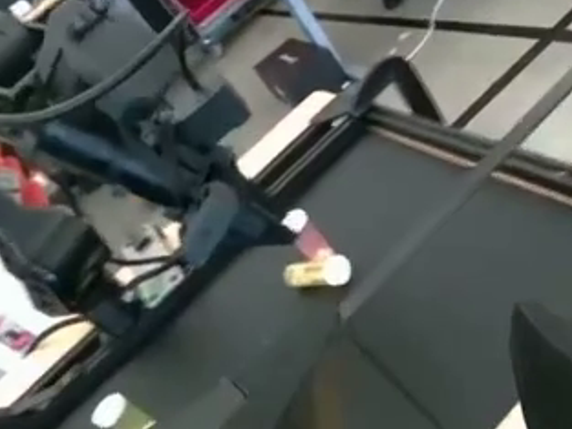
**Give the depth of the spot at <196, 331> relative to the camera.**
62.7 cm.

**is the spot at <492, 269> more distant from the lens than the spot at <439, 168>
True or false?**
False.

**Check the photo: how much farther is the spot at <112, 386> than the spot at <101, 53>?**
26.6 cm.

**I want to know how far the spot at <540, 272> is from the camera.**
41.2 cm.

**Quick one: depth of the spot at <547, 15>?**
224.5 cm.

